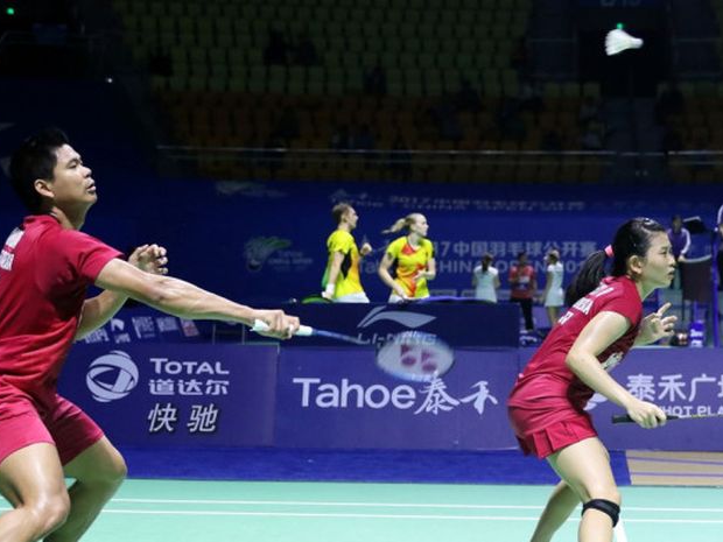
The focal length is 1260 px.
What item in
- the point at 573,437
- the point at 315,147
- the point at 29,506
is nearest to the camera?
the point at 29,506

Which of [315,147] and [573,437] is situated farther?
[315,147]

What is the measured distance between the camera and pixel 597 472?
425 centimetres

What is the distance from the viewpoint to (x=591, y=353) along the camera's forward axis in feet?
14.1

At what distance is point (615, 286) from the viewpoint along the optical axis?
4.48m

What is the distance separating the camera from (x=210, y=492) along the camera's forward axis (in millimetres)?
7981

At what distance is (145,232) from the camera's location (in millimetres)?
16524

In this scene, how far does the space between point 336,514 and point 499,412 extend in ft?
8.85

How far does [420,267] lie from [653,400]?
3.09 metres

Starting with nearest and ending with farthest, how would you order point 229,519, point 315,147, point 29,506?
point 29,506 < point 229,519 < point 315,147

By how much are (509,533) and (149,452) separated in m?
3.76

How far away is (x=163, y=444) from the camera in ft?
31.9

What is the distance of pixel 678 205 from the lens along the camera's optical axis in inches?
665

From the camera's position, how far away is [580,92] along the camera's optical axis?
67.5 feet

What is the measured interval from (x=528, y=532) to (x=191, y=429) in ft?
12.2

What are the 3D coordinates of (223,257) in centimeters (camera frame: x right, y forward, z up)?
(-185, 1688, 19)

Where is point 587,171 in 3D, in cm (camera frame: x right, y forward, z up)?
(322, 1793, 141)

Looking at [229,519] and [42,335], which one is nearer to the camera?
[42,335]

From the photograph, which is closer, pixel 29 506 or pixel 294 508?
pixel 29 506

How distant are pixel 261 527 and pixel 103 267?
3456 mm

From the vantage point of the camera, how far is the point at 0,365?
3.79m

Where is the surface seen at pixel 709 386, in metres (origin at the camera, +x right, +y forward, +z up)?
(2.67, 9.64, -0.89)

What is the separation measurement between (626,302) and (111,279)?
183cm
